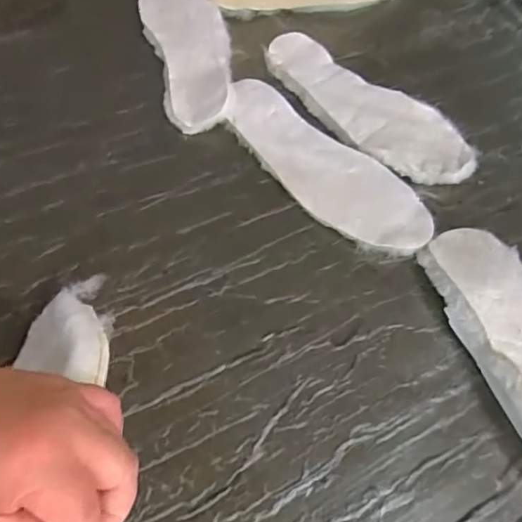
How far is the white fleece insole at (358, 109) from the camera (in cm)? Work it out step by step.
Endpoints: (264, 50), (472, 175)
Real size ~ 27.1 cm
Size in the image = sqrt((472 - 264)**2 + (175 - 50)**2) = 243 px
Focal length ~ 550 px
Distance = focal length * real size / size in the image = 550 * 27.1 / 243 = 61.3 cm
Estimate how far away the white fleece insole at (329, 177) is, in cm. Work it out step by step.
Endpoints: (227, 105), (426, 245)
Real size ~ 24.7 cm
Size in the image = sqrt((426 - 227)**2 + (245 - 105)**2) = 243 px
Distance = focal length * real size / size in the image = 550 * 24.7 / 243 = 55.9 cm
